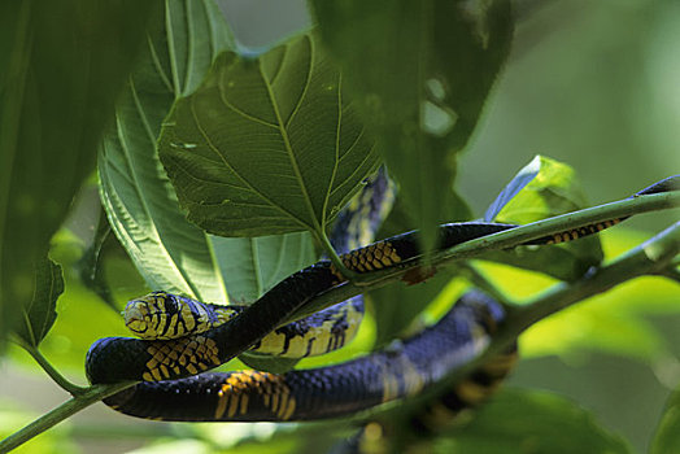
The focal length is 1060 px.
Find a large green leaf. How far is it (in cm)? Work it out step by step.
Position in the image: (266, 144)
Edge pixels: (178, 191), (349, 103)
Apparent span = √((349 - 178)² + (191 - 103)²) = 192 px
Actual span ≈ 9.8 cm
Distance from the camera = focal length · actual span / apparent span = 1060 · 9.8 / 192 = 54.1 cm
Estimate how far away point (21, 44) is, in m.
0.399
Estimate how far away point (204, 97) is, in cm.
51.0
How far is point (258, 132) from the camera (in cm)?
53.1
